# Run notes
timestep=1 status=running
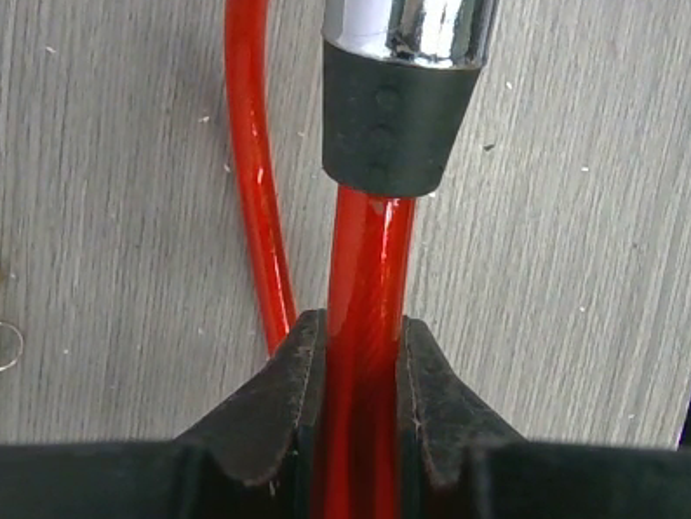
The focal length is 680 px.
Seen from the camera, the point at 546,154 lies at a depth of 25.7 cm.
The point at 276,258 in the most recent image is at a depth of 24.8 cm.
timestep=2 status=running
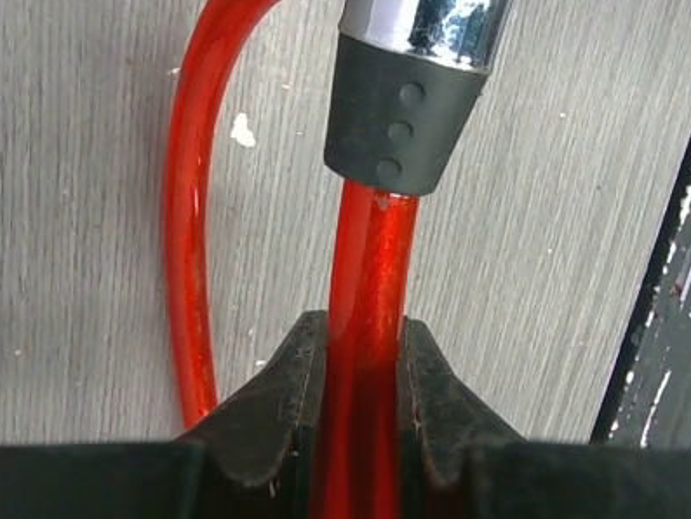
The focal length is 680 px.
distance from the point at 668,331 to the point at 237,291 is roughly 21.3 cm
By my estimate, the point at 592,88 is 25.7 cm from the camera.
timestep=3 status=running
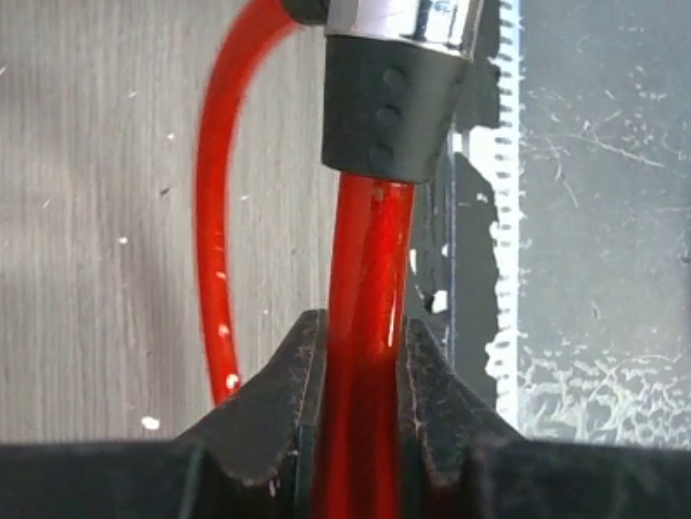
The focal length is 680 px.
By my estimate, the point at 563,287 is 48.1 cm from the camera.
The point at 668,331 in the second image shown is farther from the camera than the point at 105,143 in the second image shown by 12.1 cm.
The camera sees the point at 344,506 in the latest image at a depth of 11.6 cm.
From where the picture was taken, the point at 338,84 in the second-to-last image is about 10.5 cm away.
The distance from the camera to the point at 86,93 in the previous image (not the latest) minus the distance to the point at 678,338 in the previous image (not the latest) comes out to -13.1 cm.
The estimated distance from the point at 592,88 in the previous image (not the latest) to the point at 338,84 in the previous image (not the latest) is 18.4 cm.
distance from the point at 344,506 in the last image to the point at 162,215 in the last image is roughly 20.6 cm
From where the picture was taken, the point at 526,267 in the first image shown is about 26.5 cm away.
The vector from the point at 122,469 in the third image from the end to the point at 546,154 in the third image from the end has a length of 24.5 cm.
